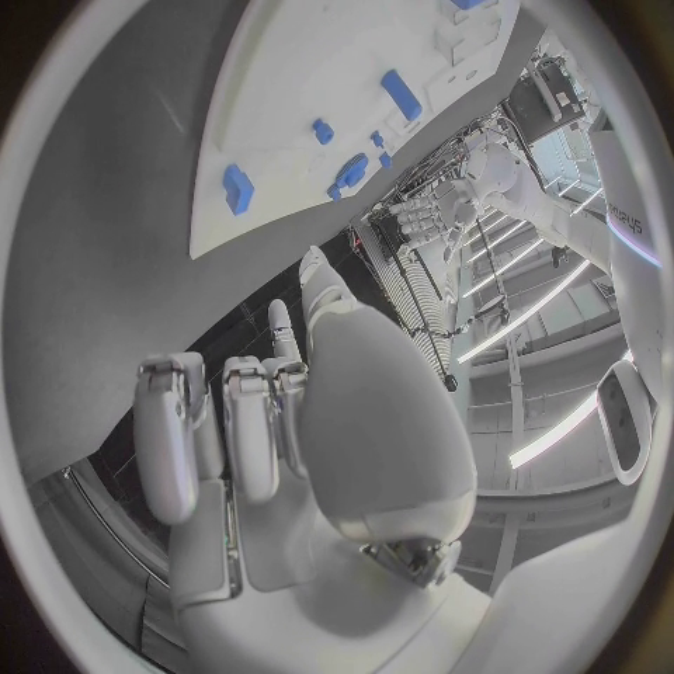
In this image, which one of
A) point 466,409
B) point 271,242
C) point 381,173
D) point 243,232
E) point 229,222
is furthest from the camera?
point 466,409

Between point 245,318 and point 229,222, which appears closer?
point 229,222

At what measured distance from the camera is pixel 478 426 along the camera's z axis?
2422mm

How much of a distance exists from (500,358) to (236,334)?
3.993 metres

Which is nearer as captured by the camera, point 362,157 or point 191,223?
point 191,223

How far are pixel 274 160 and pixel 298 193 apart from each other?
0.093m

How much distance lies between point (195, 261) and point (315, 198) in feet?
0.666

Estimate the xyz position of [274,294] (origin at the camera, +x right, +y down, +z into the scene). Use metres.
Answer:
(-0.267, -0.162, 0.862)

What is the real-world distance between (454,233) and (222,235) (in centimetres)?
42.4

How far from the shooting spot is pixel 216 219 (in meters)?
0.148

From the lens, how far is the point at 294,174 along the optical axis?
0.604ft

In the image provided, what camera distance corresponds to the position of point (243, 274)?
345 millimetres

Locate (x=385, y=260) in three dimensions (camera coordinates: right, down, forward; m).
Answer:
(0.400, -0.452, 1.322)

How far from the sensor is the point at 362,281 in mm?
1133

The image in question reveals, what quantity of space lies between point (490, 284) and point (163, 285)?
526.9 cm

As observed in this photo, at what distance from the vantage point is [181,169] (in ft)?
0.270

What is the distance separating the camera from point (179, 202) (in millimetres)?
102

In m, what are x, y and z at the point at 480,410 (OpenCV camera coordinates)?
(2.537, 1.002, 2.533)

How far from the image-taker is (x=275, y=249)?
1.212ft

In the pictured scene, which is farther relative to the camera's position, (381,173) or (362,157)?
(381,173)

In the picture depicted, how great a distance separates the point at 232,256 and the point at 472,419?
3647 millimetres

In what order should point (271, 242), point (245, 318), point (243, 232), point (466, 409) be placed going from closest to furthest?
point (243, 232), point (271, 242), point (245, 318), point (466, 409)

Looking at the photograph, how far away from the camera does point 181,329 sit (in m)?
0.288
